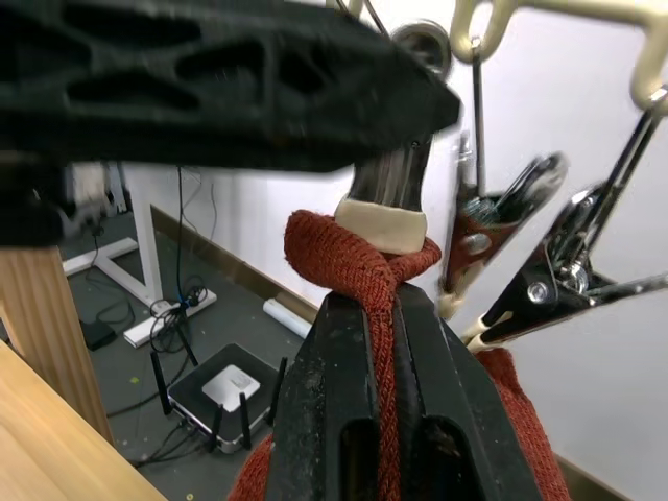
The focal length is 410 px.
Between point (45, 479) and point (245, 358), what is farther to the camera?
point (245, 358)

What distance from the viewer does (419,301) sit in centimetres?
7.7

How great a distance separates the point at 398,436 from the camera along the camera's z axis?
0.062 meters

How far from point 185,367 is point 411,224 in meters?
1.042

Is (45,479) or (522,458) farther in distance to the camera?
(45,479)

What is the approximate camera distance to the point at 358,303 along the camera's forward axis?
0.250 feet

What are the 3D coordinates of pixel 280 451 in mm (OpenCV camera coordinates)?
(-8, 28, 56)

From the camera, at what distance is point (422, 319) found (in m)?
0.072

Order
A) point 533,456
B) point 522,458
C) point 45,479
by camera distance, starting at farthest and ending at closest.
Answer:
point 45,479, point 533,456, point 522,458

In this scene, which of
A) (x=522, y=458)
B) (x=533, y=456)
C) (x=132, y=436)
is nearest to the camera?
(x=522, y=458)

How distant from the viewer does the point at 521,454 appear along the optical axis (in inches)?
2.20

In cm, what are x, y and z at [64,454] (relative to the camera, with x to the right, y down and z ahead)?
(-18.2, 13.7, 26.6)

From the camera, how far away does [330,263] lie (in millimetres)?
82

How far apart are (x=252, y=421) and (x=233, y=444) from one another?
2.36 inches

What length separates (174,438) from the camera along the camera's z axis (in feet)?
2.826

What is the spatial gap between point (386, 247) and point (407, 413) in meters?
0.041

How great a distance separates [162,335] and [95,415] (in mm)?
725

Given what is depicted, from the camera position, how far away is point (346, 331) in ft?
0.229

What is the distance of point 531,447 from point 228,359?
99.5 cm

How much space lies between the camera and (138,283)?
125.4 centimetres

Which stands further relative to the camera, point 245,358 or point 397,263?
point 245,358

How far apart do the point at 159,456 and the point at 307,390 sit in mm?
941

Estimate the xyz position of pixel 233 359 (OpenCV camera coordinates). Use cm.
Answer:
(-25.8, 27.4, 100.3)
